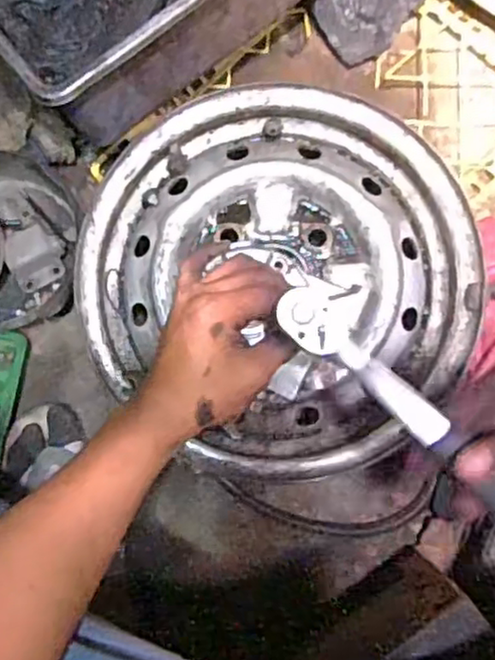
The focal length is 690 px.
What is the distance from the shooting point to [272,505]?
0.741 metres

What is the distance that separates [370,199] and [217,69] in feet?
0.877

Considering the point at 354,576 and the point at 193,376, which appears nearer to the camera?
the point at 193,376

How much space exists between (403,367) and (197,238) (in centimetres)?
22.7

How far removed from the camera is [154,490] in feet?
2.395

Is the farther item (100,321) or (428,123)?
(428,123)

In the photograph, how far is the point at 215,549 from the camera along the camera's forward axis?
72.4 centimetres

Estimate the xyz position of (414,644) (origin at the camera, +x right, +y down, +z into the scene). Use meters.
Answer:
(0.122, 0.237, 0.544)

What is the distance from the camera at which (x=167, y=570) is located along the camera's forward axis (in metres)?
0.711

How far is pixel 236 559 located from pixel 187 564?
0.051 metres

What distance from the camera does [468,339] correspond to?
626 mm

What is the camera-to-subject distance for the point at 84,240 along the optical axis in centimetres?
62.1

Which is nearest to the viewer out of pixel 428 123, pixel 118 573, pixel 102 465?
pixel 102 465

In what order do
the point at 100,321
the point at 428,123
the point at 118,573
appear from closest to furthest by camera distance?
the point at 100,321, the point at 118,573, the point at 428,123

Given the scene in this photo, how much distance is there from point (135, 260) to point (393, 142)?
0.258 meters

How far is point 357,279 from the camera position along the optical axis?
2.102ft

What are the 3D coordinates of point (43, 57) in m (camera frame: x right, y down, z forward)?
(-0.232, -0.308, 0.746)

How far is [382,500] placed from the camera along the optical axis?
29.61 inches

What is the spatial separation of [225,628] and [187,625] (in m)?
0.038

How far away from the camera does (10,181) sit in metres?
0.767

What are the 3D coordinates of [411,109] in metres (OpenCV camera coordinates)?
(0.176, -0.244, 0.787)

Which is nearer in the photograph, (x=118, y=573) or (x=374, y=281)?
(x=374, y=281)

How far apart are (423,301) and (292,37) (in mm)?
359
